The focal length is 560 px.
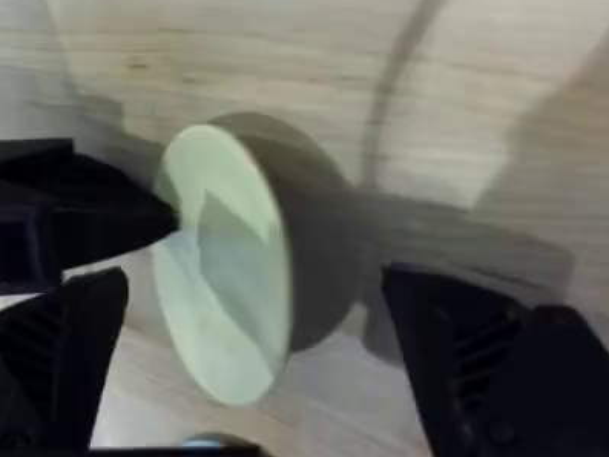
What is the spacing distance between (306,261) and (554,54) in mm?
117

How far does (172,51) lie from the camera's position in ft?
0.784

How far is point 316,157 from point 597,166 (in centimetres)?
9.4

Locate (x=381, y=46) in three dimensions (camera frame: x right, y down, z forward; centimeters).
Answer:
(2.6, -6.3, 19.8)

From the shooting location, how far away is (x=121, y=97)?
261mm

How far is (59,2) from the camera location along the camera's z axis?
0.262m

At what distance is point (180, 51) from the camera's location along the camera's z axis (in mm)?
237

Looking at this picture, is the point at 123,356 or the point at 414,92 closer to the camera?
the point at 414,92

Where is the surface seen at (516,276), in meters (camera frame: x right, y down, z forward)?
(0.072, 0.017, 0.199)

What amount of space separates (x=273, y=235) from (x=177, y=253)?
8.3 centimetres

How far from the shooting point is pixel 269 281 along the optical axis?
0.660 feet

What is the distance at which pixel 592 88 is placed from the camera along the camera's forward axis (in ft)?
0.567

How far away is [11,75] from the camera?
0.294 m

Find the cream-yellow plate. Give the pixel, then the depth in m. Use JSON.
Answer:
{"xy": [221, 281], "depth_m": 0.233}

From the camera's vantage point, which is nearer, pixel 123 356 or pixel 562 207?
pixel 562 207

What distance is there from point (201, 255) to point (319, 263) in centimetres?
5.2

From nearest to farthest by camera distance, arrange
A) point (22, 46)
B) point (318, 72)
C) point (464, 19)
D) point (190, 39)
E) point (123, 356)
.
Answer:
point (464, 19) < point (318, 72) < point (190, 39) < point (22, 46) < point (123, 356)

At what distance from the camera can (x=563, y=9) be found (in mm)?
170
